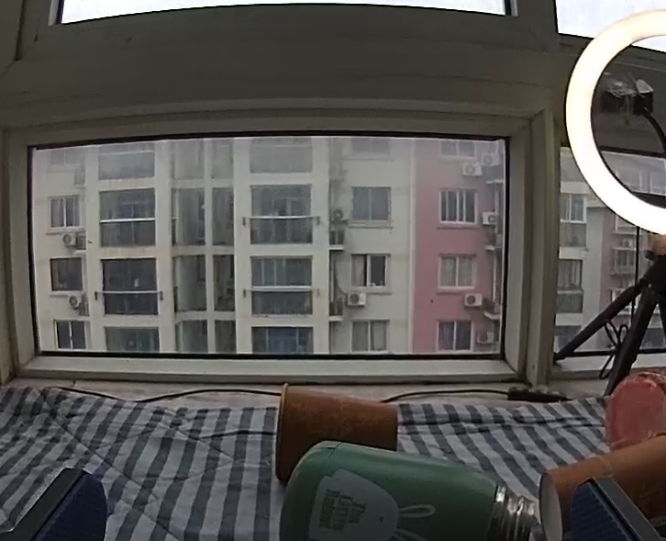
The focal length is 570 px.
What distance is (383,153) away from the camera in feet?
2.305

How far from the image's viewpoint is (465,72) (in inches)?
24.70

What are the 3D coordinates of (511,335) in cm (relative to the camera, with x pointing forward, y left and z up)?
(69.7, -23.0, -8.2)

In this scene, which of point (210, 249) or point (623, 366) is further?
point (210, 249)

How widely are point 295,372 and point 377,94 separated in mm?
347

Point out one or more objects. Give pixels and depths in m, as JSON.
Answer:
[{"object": "green flask", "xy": [399, 535], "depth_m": 0.243}]

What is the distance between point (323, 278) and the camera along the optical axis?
0.721 metres

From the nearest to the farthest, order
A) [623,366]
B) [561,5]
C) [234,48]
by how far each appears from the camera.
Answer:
[623,366], [234,48], [561,5]

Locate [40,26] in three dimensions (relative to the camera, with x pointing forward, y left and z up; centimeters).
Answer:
(61.6, 37.9, 32.4)

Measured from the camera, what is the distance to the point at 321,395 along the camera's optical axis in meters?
0.403

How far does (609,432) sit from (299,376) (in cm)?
37.6

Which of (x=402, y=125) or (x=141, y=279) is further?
(x=141, y=279)

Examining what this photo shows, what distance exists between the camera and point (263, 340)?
2.392 feet

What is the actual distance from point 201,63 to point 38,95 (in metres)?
0.216

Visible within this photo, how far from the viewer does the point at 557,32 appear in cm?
63.4

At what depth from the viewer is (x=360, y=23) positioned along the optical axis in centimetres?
62.1

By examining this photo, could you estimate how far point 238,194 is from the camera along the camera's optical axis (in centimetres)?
70.5

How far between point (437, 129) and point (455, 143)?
0.048m
